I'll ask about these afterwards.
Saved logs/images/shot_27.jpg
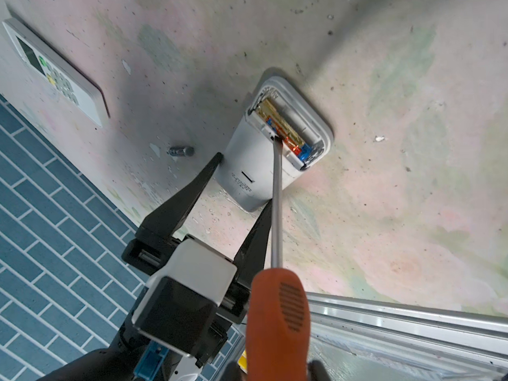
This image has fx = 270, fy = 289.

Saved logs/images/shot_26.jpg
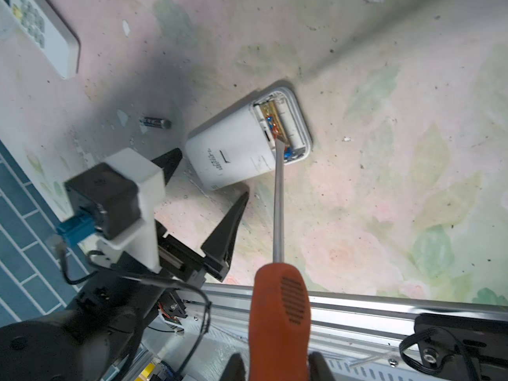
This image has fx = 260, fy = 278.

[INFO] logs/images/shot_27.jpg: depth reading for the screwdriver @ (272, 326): 7.5 cm
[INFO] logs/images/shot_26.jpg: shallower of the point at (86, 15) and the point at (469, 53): The point at (469, 53)
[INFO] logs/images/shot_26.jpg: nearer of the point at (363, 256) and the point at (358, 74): The point at (358, 74)
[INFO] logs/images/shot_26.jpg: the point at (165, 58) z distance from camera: 26.9 cm
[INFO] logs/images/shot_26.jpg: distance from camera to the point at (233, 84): 23.8 cm
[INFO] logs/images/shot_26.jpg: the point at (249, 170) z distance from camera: 24.9 cm
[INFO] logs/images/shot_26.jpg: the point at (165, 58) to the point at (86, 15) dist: 10.5 cm
